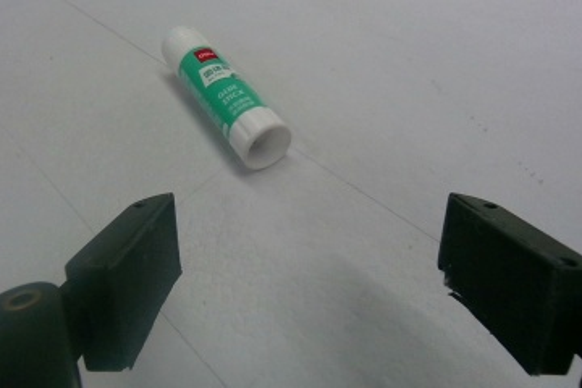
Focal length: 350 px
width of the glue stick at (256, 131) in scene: 23 mm
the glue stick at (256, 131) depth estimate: 150 mm
